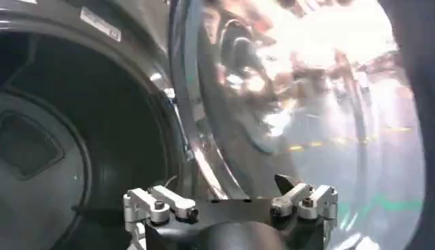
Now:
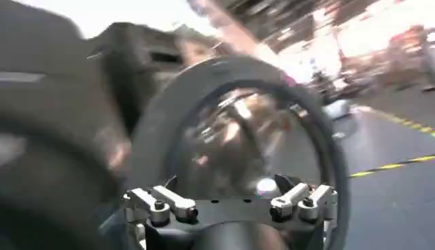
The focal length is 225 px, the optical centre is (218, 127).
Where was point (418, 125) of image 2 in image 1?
out of view
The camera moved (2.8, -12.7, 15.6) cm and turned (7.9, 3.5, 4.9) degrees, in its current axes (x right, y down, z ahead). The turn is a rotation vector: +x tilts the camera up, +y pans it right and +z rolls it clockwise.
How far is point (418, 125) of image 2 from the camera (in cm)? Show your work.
Same point in image 1: out of view, so can't triangulate
Estimated depth: about 203.9 cm
